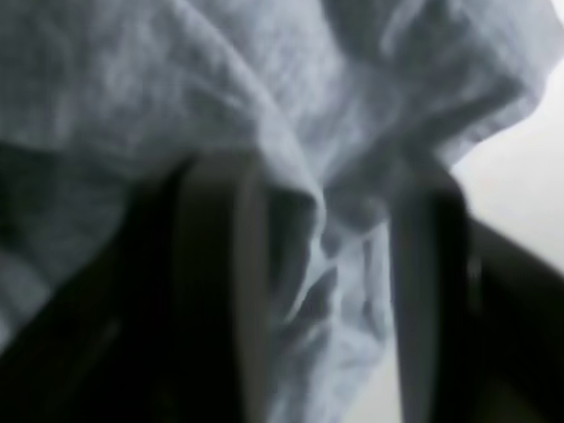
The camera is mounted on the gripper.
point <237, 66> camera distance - 18 centimetres
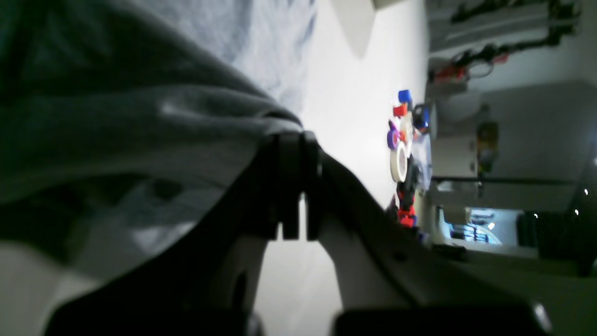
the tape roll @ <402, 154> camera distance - 80 centimetres
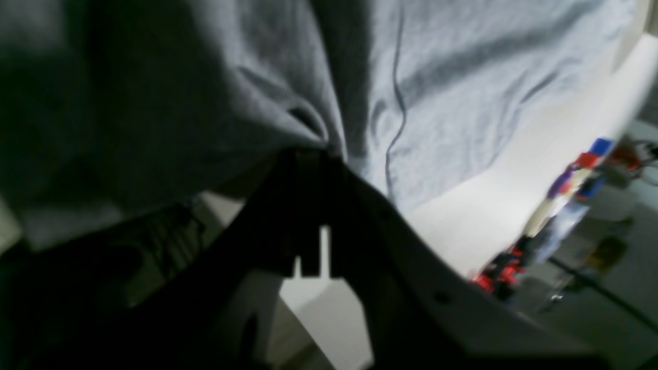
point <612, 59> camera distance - 45 centimetres
